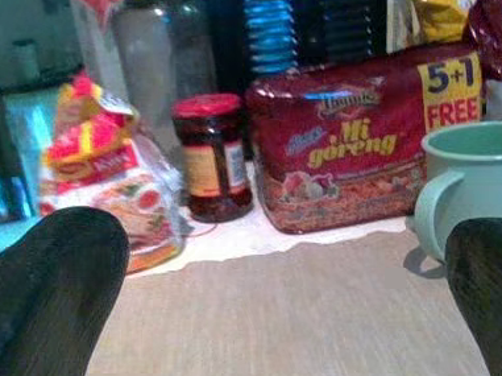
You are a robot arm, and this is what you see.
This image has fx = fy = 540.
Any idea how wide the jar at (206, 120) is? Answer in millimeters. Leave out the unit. 52
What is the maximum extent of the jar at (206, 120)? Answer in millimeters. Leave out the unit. 113
